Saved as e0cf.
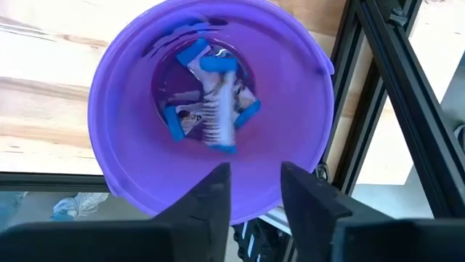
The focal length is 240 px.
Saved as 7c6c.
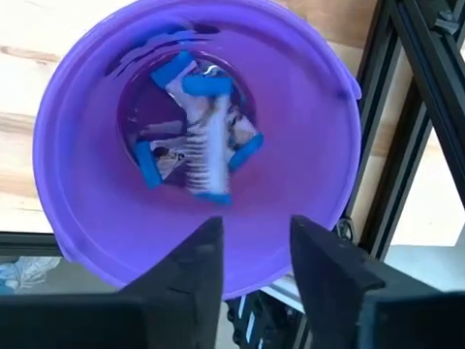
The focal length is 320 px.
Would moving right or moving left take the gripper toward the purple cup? left
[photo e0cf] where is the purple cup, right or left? left
